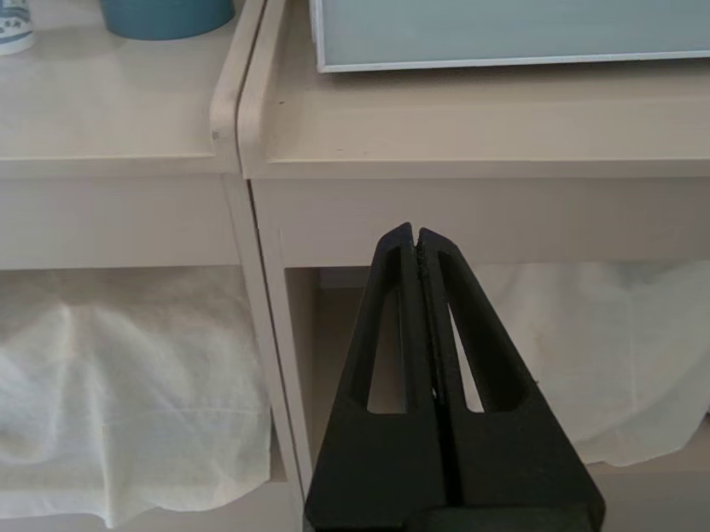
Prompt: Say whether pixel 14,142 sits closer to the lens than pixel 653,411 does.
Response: Yes.

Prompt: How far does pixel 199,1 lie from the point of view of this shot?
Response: ~47.6 cm.

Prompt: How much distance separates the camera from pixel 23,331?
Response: ~63.4 cm.

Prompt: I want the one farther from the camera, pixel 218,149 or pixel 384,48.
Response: Pixel 384,48.

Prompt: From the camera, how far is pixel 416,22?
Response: ~39.4 cm.

